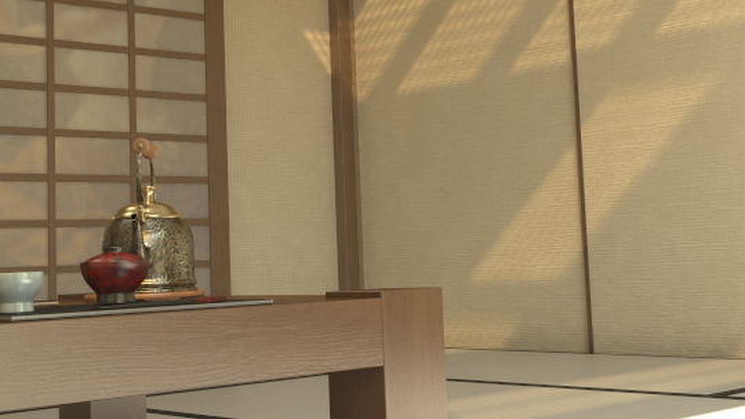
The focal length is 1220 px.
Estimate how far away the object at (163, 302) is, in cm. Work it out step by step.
Opposite edges: (96, 302), (230, 300)
Physical span ≈ 18.2 cm
Span in the image = √((230 - 96)² + (302 - 300)²) = 134 px
Distance = focal length × physical span / span in the image = 1220 × 18.2 / 134 = 165.7 cm
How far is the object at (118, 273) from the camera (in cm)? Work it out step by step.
Opposite edges: (79, 266), (149, 266)
Physical span ≈ 10.1 cm
Span in the image = 149 - 79 = 70 px
Distance = focal length × physical span / span in the image = 1220 × 10.1 / 70 = 176.0 cm
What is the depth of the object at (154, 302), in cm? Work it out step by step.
Opposite edges: (96, 302), (212, 300)
Physical span ≈ 15.9 cm
Span in the image = √((212 - 96)² + (302 - 300)²) = 116 px
Distance = focal length × physical span / span in the image = 1220 × 15.9 / 116 = 167.2 cm
